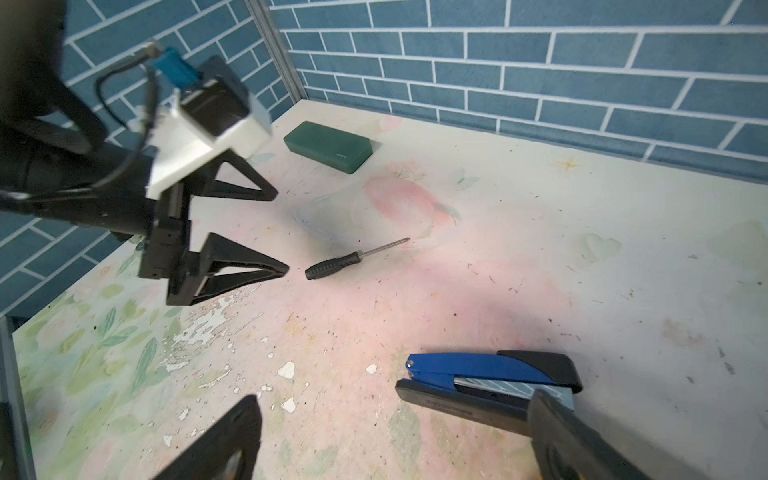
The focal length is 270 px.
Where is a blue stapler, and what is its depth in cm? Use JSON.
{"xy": [481, 387], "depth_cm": 23.2}
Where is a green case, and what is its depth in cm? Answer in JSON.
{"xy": [340, 149], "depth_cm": 50.8}
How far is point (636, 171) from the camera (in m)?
0.36
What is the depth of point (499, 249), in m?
0.34
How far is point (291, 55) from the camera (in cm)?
67.1
